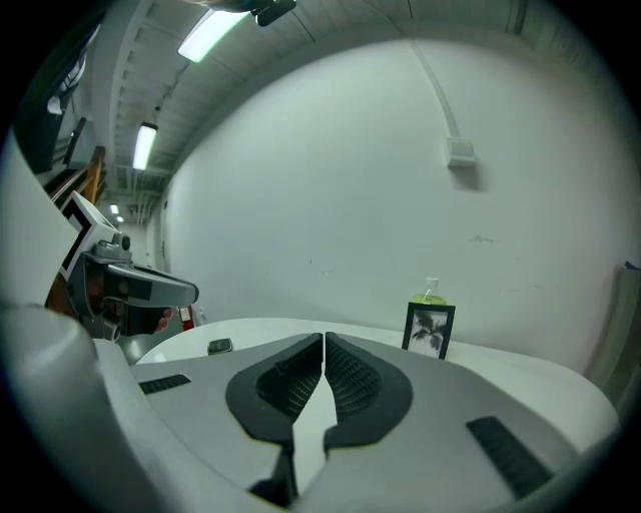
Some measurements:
The surface at (451,301) appears at a camera distance of 38.6 centimeters.
Looking at the surface at (225,167) and the surface at (192,231), the camera sits closer to the surface at (225,167).
A straight line from the surface at (193,218) to the surface at (451,301) would be 190.3 centimeters long.
The surface at (250,308) appears at a camera distance of 79.6 centimeters.
The surface at (193,218) is more remote from the camera than the surface at (238,127) by 34.4 centimeters.
Looking through the camera, the surface at (450,154) is about 32.5 centimeters away.
